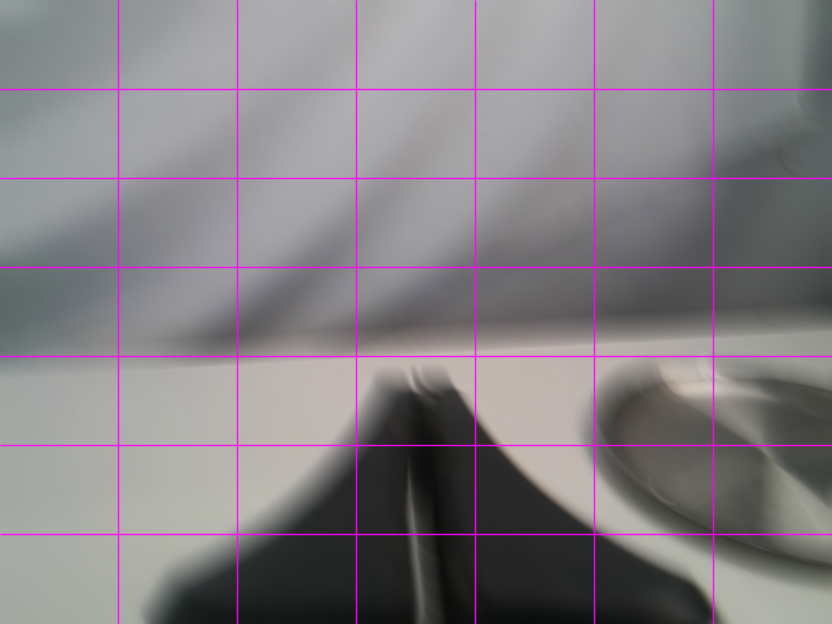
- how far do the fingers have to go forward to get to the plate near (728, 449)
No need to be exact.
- ~9 in.
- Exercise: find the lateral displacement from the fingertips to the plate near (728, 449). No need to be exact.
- Right: 8 in.
